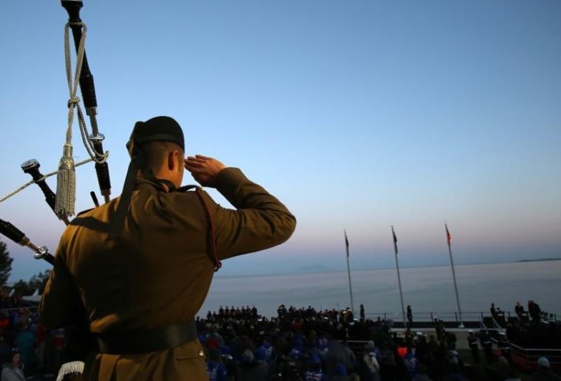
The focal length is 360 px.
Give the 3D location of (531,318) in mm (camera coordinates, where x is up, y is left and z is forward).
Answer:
(-7302, -14222, 20640)

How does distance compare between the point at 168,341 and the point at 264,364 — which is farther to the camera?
the point at 264,364

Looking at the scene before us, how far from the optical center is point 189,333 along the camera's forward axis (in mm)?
1406

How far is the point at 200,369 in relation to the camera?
4.45 ft

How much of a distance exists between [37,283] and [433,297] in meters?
67.3

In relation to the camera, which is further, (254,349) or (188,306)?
(254,349)

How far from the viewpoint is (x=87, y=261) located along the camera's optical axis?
1302mm

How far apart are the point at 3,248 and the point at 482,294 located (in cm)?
7792

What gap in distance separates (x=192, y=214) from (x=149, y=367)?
22.7 inches

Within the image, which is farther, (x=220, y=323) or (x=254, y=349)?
(x=220, y=323)

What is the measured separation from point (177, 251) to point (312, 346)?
900 cm

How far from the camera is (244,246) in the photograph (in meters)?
1.37

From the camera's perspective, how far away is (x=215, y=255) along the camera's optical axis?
131 centimetres

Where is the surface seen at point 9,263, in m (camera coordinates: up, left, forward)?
(-9.60, 35.38, 44.87)

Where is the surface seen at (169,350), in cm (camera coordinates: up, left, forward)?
(-61, 42, 131)

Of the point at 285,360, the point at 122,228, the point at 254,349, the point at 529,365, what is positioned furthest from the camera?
the point at 529,365

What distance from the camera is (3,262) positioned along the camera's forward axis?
4278cm

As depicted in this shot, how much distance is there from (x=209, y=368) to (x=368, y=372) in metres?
2.96

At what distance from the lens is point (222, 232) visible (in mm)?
1320

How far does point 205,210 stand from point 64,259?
0.69 metres

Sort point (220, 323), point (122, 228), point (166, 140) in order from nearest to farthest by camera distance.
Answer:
point (122, 228), point (166, 140), point (220, 323)

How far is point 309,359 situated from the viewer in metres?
6.74

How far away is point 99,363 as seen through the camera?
1317mm
